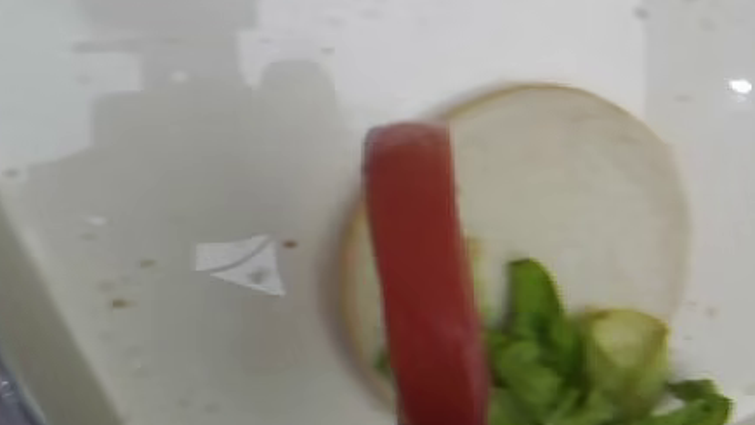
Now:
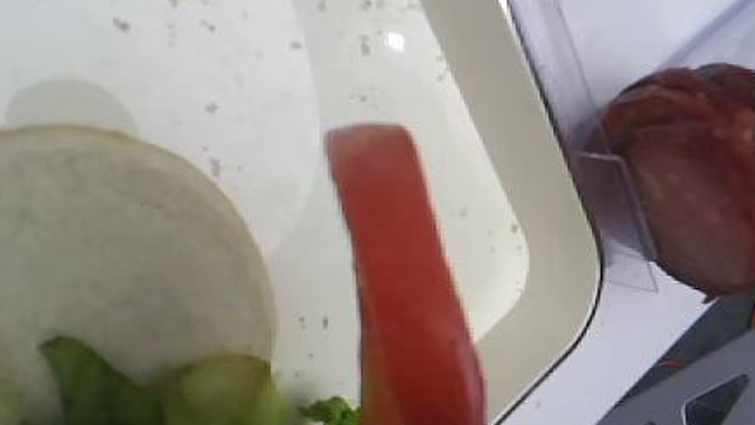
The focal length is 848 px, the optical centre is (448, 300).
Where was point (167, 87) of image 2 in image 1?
[656, 72]
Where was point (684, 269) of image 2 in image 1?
out of view
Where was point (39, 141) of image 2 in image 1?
[557, 96]
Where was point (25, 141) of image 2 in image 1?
[547, 94]
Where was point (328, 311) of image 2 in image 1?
[718, 302]
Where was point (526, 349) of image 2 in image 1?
out of view
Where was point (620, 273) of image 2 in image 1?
out of view
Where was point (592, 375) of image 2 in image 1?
out of view
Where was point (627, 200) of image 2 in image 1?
out of view
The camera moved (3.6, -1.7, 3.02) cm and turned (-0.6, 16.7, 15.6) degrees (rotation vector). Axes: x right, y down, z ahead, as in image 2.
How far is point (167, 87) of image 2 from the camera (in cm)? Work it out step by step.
In image 1: (656, 72)
Lens distortion: small
Corrected for the turn = (656, 72) rotated by (0.6, -16.7, -15.6) degrees = (339, 53)
Disparity in x = 339 - 167 = 172 px
Pixels from centre = 339 - 448 = -109 px
Depth = (focal length * move right - pixels from centre * move ahead) / disparity = (848 * 3.6 - (-109) * 3.02) / 172 = (3052.8 - (-329.18)) / 172 = 3381.98 / 172 = 19.7 cm
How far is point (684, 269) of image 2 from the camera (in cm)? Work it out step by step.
In image 1: out of view, so can't triangulate
Depth by eye ~ 26.2 cm
